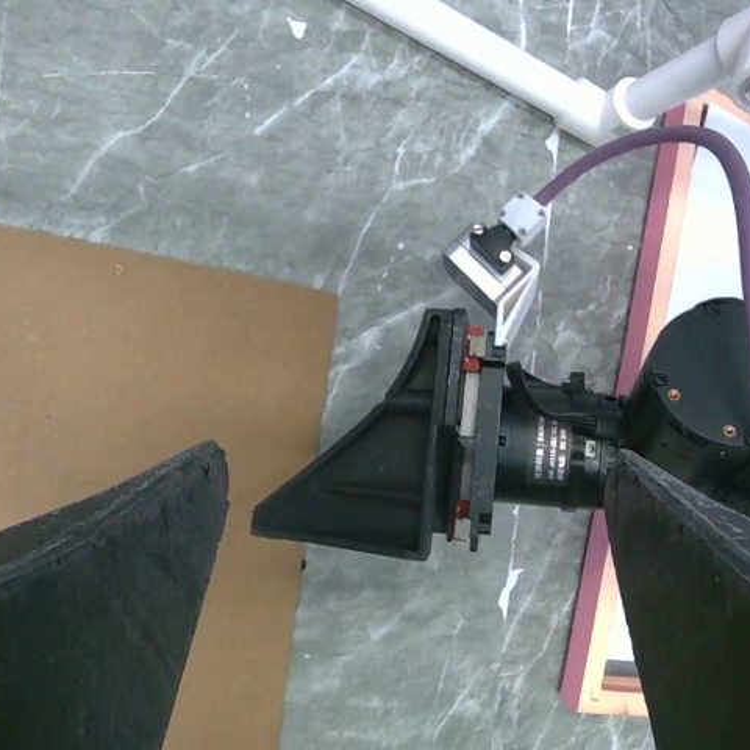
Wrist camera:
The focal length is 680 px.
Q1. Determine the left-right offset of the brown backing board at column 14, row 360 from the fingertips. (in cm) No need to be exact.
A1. 20 cm left to line up with the brown backing board at column 14, row 360.

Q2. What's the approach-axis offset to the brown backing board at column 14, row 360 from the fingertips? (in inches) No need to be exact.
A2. 5 in or so.

